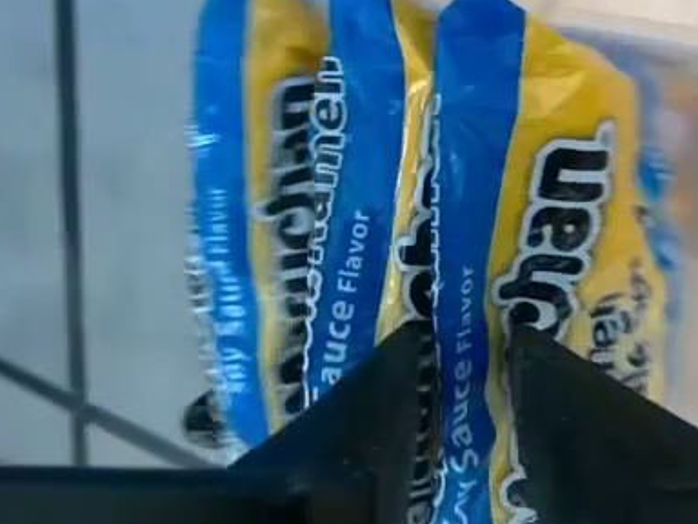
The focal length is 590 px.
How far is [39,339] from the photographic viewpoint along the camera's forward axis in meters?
1.865

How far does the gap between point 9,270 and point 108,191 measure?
0.529 meters

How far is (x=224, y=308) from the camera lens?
140mm

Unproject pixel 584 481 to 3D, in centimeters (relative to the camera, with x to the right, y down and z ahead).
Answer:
(2.8, 2.6, 6.8)

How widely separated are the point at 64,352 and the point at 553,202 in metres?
1.942

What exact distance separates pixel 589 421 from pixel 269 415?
88mm

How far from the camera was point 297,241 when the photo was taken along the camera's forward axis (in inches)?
5.33

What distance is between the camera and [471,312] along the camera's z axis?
0.351ft

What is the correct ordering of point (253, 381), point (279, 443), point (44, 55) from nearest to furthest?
point (279, 443) < point (253, 381) < point (44, 55)

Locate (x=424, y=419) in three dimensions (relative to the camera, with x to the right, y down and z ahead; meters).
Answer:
(0.014, 0.030, 0.111)

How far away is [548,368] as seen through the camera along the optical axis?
0.085 m

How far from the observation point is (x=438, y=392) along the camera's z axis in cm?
11.0

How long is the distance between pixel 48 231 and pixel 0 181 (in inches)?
8.60

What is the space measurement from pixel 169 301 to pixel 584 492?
156.4 cm

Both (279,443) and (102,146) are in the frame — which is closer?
(279,443)

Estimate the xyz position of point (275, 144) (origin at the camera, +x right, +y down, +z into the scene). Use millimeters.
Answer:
(-16, -26, 133)

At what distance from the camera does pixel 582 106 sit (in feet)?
0.335

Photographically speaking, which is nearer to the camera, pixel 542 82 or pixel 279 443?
pixel 279 443

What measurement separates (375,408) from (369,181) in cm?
5.6

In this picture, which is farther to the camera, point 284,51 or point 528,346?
point 284,51

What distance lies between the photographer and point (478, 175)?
0.336ft

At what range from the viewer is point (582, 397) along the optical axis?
73mm

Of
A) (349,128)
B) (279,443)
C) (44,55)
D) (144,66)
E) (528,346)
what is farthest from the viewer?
(44,55)
